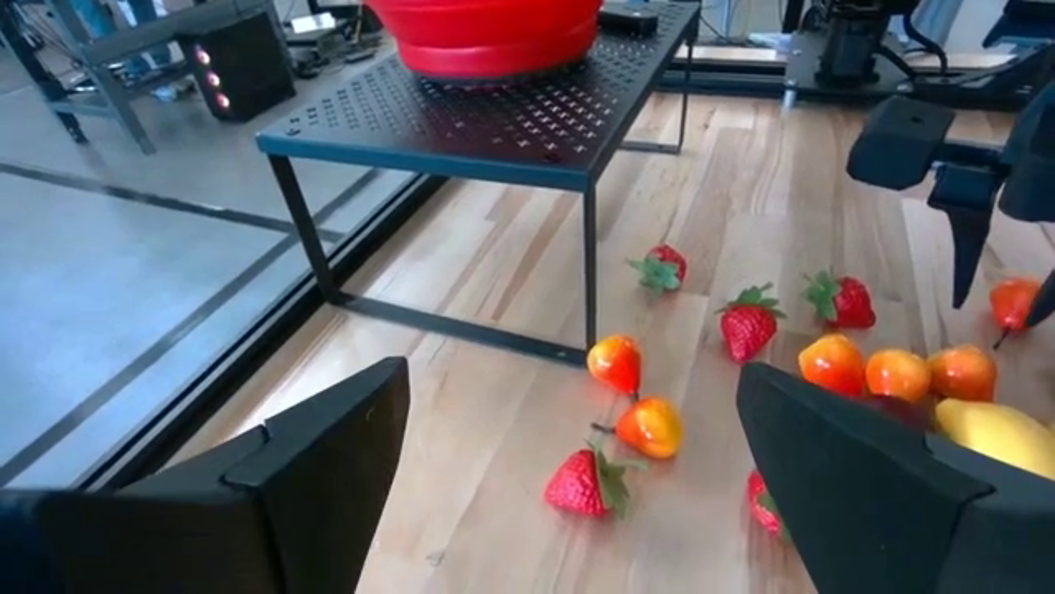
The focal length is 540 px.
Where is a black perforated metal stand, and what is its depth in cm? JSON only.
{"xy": [533, 132], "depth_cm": 29.5}
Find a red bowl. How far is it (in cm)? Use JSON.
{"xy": [467, 40], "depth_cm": 32.0}
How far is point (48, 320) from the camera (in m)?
1.788
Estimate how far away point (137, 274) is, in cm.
195.5
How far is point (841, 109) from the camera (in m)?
0.591
